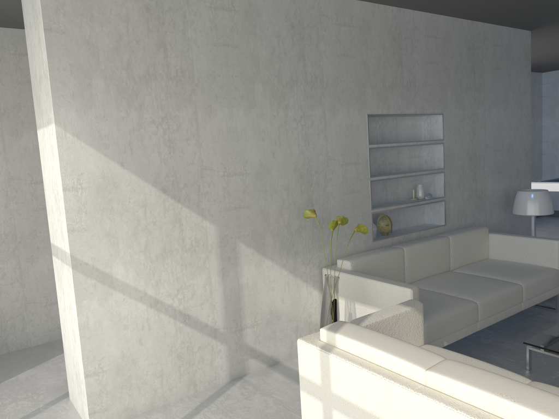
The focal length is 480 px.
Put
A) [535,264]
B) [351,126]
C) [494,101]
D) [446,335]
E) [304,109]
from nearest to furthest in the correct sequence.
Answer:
1. [446,335]
2. [304,109]
3. [351,126]
4. [535,264]
5. [494,101]

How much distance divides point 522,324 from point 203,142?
2770 mm

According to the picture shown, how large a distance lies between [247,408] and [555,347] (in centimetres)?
183

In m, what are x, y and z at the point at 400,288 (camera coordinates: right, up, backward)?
(0.72, -0.47, -2.88)

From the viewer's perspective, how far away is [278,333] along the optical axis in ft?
10.9

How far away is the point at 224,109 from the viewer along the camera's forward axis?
2.97 metres

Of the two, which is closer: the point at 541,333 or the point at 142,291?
the point at 142,291

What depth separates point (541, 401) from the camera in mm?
1418

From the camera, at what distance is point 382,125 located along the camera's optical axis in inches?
161

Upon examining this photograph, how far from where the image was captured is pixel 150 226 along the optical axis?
2735 mm

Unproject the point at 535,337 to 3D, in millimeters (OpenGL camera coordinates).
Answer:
(1587, -794, -3003)

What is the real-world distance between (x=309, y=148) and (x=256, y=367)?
1.53 metres

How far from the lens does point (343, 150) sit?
3.56m

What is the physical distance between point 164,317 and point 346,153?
5.72 feet

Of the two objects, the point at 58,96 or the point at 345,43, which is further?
the point at 345,43

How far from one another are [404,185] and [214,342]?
223 cm

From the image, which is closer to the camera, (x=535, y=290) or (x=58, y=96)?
(x=58, y=96)

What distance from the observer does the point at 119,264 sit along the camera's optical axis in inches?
104

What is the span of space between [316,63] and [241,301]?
5.58 ft

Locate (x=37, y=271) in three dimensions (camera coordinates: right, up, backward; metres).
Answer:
(-1.95, -0.50, -3.91)

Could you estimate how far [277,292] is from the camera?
3.28 meters

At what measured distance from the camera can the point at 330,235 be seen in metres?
3.53

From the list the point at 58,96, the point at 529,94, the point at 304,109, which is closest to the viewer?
the point at 58,96
